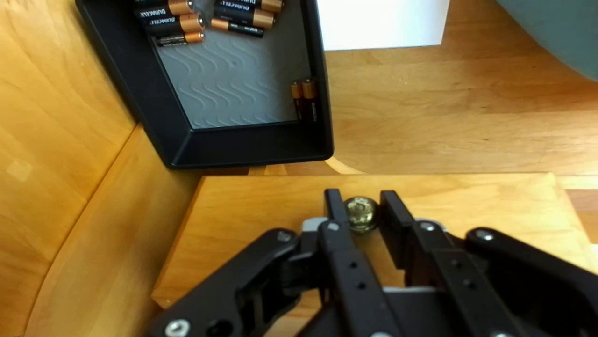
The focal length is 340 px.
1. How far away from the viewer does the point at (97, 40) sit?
It's roughly 10.2 inches from the lens.
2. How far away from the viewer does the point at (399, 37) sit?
It's roughly 11.5 inches from the lens.
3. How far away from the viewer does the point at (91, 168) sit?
It's roughly 10.7 inches from the lens.
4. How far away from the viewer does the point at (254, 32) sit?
It's roughly 11.0 inches from the lens.
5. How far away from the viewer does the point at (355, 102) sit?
It's roughly 13.8 inches from the lens.
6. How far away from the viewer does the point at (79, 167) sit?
It's roughly 10.3 inches from the lens.
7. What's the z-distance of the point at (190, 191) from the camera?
Somewhere near 15.4 inches.
